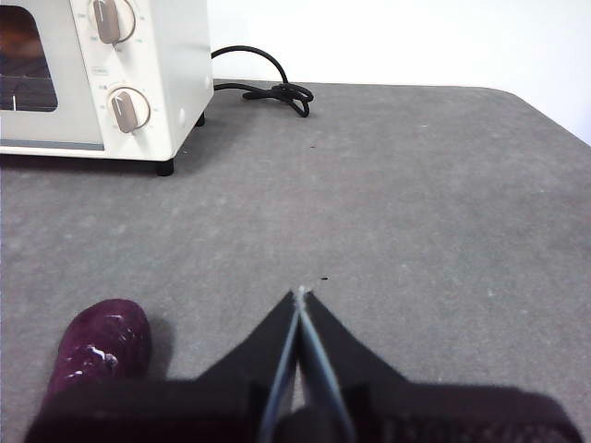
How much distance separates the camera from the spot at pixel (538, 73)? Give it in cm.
roughly 72.4 cm
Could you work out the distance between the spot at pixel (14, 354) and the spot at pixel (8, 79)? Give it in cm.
roughly 25.2 cm
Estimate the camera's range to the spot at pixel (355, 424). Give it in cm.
roughly 6.4 cm
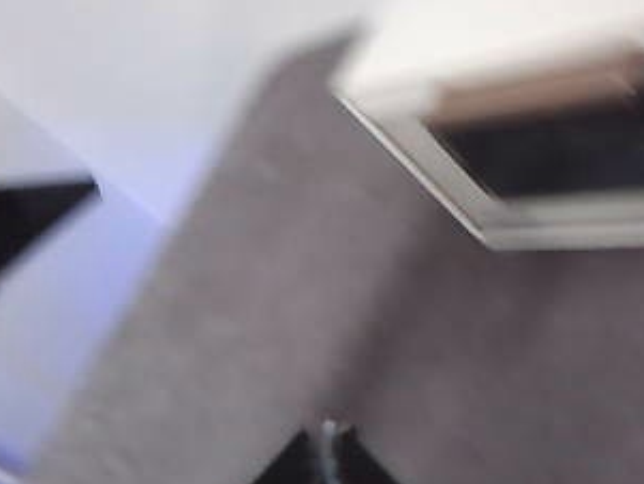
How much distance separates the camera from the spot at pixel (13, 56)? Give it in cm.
roughly 153.6 cm
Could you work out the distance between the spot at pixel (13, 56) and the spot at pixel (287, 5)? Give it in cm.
roughly 57.8 cm
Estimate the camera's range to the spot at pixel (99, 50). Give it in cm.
roughly 141.8 cm
